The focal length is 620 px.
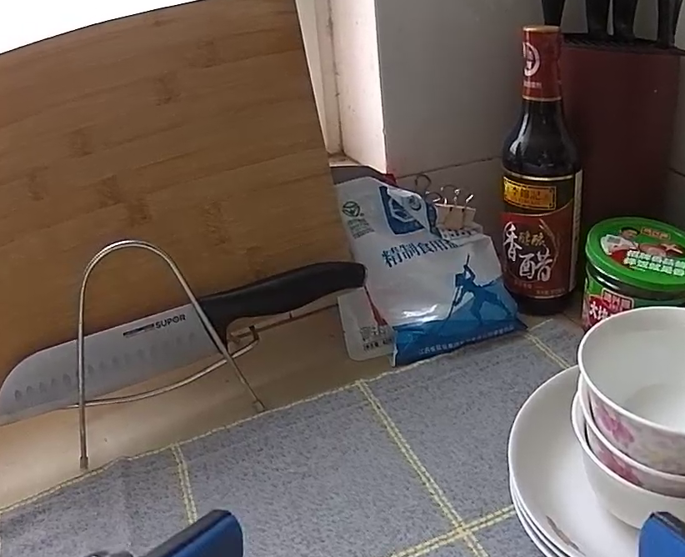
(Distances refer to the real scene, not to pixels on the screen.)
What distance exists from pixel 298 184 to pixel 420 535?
0.886ft

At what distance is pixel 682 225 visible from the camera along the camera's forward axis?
524 millimetres

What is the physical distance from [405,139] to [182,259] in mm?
224

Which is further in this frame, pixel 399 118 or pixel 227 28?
pixel 399 118

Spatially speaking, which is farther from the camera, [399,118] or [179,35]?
[399,118]

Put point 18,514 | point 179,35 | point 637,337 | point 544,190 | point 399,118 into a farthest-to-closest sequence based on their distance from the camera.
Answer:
point 399,118 → point 544,190 → point 179,35 → point 18,514 → point 637,337

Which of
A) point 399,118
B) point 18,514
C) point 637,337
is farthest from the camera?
point 399,118

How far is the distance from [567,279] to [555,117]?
0.458 feet

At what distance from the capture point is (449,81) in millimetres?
532

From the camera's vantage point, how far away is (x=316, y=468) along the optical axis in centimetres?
39.6

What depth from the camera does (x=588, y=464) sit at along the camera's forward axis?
28.0cm

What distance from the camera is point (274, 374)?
1.625 feet

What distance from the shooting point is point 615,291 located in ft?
1.428

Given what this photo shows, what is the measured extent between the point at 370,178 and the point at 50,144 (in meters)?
0.248

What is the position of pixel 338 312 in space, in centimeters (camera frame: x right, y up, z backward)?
(-0.4, -3.1, -56.7)

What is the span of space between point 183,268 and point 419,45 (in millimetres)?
268

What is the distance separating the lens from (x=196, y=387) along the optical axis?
1.613 feet

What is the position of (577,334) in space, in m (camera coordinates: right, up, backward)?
(0.193, -0.044, -0.486)

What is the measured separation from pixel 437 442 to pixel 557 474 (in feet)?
0.284

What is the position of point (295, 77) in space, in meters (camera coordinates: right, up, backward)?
(-0.039, 0.155, -0.463)

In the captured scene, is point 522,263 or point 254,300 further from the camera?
point 522,263

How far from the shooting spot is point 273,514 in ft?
1.197

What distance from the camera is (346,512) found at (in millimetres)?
359
